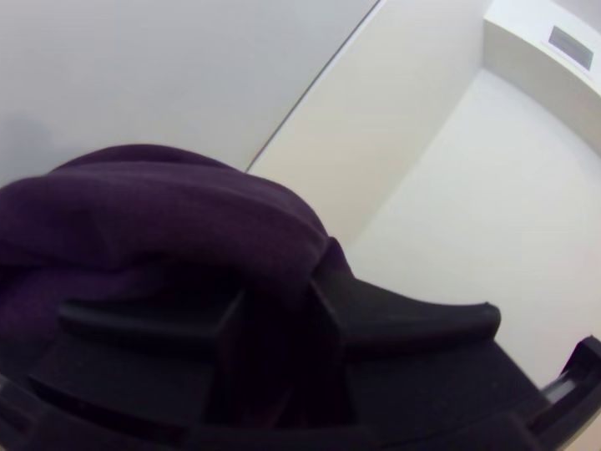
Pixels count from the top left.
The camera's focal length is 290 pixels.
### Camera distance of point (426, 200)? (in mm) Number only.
1303

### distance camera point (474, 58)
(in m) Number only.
1.016

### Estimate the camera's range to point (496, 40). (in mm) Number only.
884

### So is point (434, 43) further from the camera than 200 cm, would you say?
No

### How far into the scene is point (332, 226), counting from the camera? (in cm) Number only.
111.8

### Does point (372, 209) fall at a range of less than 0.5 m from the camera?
No

